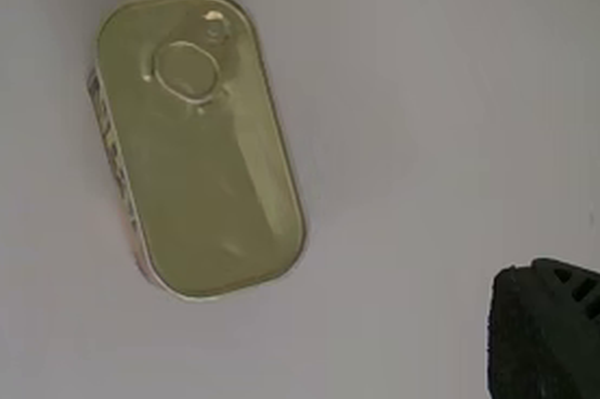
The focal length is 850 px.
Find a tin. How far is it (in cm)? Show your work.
Location: (200, 161)
Edges: (111, 166), (278, 121)
Size in pixels = √((278 − 111)² + (166 − 121)²) = 173 px
True size ≈ 5.8 cm
Depth = focal length × true size / size in pixels = 850 × 5.8 / 173 = 28.5 cm
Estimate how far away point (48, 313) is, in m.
0.311
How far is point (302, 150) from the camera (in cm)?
33.9
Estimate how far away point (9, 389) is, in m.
0.306
